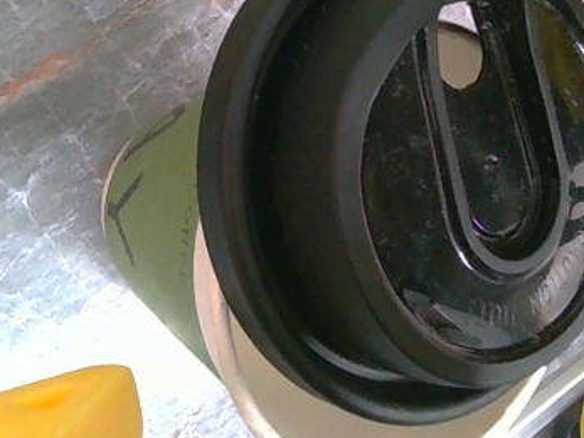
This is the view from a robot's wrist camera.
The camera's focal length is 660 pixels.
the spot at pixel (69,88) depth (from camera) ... 19 centimetres.
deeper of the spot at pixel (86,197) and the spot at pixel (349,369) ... The spot at pixel (86,197).
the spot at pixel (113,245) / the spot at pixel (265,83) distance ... 11 centimetres.
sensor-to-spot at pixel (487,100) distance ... 11 centimetres.
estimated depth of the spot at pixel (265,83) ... 10 centimetres.
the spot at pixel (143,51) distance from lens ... 20 centimetres.
